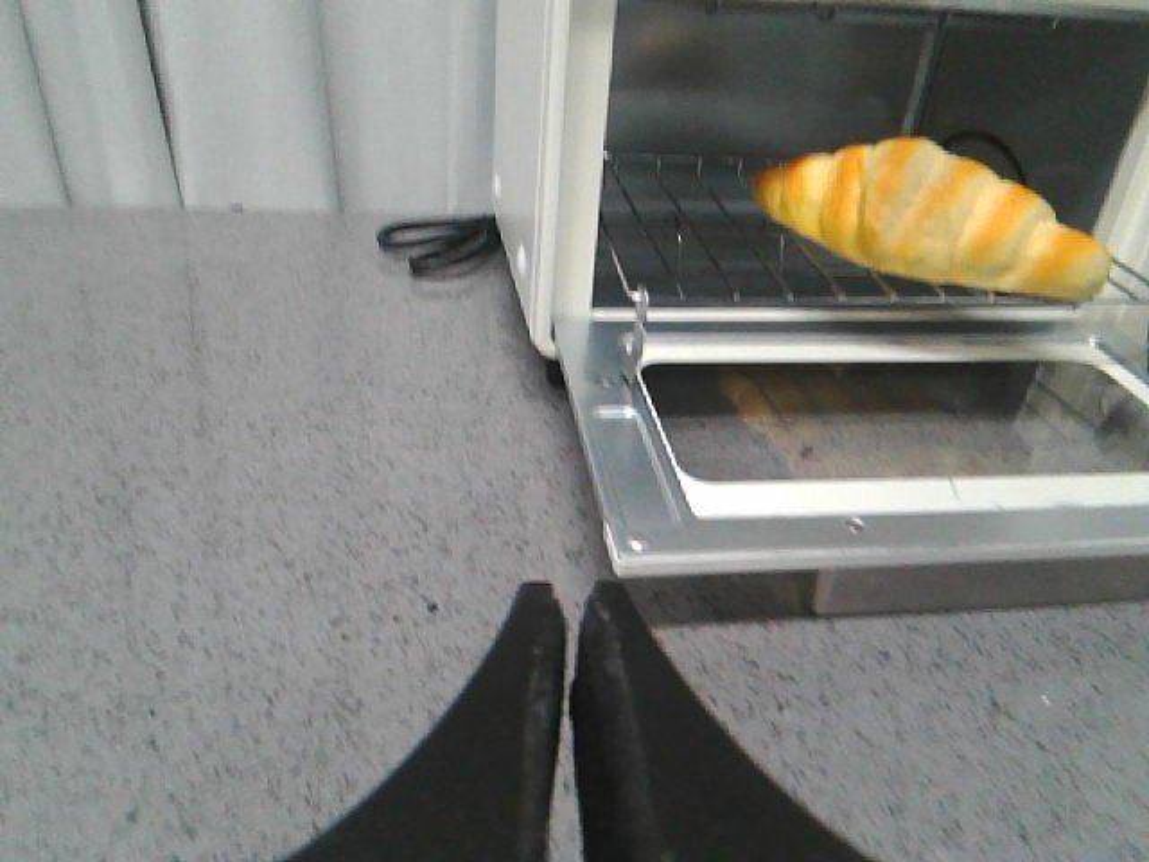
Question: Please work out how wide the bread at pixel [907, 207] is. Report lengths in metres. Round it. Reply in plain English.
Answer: Approximately 0.05 m.

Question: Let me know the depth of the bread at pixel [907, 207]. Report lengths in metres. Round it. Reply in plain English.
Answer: Approximately 0.37 m.

